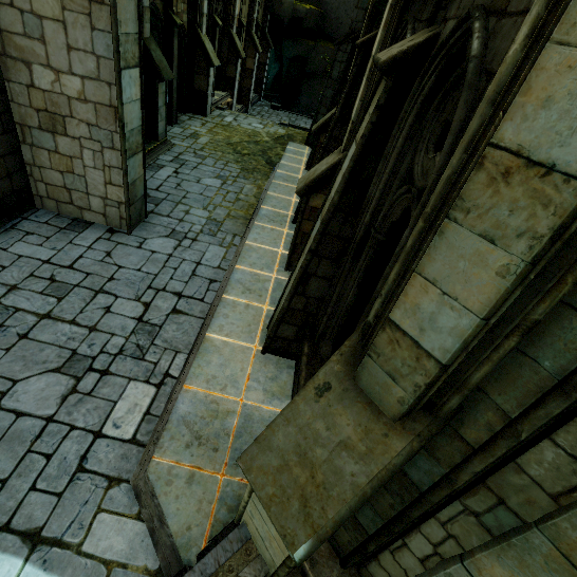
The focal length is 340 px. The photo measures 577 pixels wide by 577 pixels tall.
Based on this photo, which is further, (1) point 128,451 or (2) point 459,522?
(1) point 128,451

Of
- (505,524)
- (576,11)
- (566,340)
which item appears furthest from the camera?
(505,524)

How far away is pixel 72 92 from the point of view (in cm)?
650

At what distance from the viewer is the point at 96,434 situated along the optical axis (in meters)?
4.63

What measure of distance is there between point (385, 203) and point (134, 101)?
612 centimetres

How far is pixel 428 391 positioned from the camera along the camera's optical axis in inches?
78.6

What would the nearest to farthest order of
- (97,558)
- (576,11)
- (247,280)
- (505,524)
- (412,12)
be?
(576,11), (505,524), (97,558), (412,12), (247,280)

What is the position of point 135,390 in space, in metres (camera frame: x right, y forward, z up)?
(-2.44, 5.26, -1.61)

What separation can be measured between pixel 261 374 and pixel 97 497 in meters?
2.73

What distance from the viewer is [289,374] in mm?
5853

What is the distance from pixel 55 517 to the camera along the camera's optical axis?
152 inches

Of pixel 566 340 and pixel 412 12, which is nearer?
pixel 566 340

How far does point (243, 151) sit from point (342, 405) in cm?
1426

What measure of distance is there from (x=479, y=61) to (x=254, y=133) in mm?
16821

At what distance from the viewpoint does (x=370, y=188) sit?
3940mm

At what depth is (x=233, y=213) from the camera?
33.7ft

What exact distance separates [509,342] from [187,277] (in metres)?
6.82

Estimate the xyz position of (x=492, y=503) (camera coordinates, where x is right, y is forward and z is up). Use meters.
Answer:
(1.26, 2.20, -1.33)

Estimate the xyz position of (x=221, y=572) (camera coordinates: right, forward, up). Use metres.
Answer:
(-0.70, 3.47, -2.89)

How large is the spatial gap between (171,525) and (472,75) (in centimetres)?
499

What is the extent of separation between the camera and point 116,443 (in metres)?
4.60

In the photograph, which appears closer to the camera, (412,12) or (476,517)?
(476,517)

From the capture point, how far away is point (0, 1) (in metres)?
5.69
